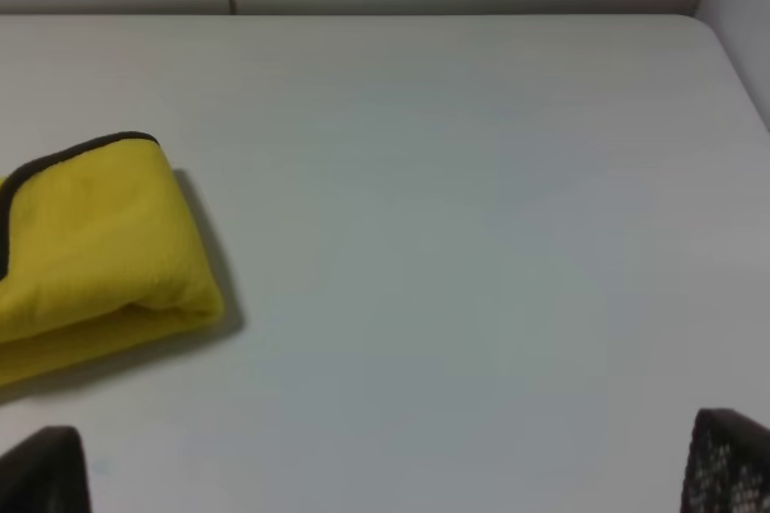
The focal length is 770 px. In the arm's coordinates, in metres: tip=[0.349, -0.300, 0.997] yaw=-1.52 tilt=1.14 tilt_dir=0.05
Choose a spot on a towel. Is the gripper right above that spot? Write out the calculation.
Towel: pixel (83, 248)
Where the gripper would land: below the image
Offset right in the image ≈ -0.148 m
Offset up in the image ≈ 0.248 m
Image right, in the arm's axes = (cos(yaw), sin(yaw)) = (cos(-1.52), sin(-1.52)) = (0.051, -0.999)
Image up, in the arm's axes = (-sin(yaw), cos(yaw)) = (0.999, 0.051)
Move = offset right × image right + offset up × image up = -0.148 × (0.051, -0.999) + 0.248 × (0.999, 0.051) = (0.240, 0.160) m
New position = tip + move = (0.349, -0.300) + (0.240, 0.160) = (0.589, -0.140) m
Distance to move = √(0.240² + 0.160²) = 0.288 m
Lined up (within 0.02 m)? 0.288 ≥ 0.02, so no
